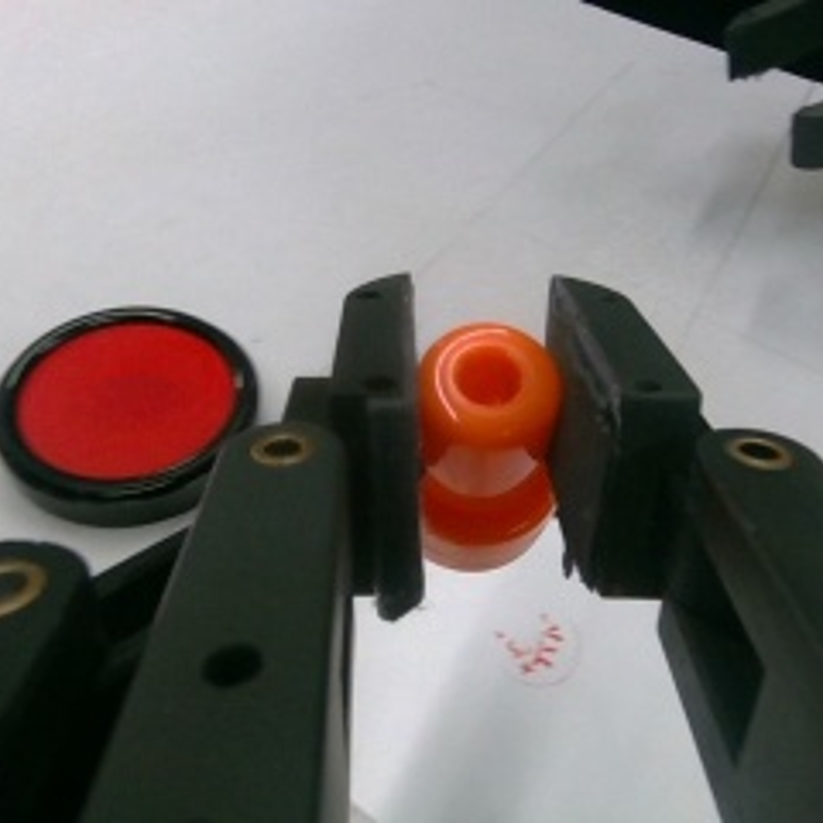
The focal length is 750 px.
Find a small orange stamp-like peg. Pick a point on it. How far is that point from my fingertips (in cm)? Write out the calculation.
Where the fingertips would meet: pixel (461, 379), depth: about 10.8 cm
Small orange stamp-like peg: pixel (485, 368), depth: about 10.4 cm
Ahead = object depth - fingertip depth = 10.4 - 10.8 = -0.4 cm
Right of the fingertips: about 0.3 cm
Down from the fingertips: about -0.1 cm
Distance = sqrt(ahead^2 + right^2 + down^2) = sqrt((-0.4)^2 + 0.3^2 + (-0.1)^2) = 0.5 cm
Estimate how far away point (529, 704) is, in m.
0.173
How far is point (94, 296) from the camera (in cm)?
23.9
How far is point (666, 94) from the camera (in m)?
0.392
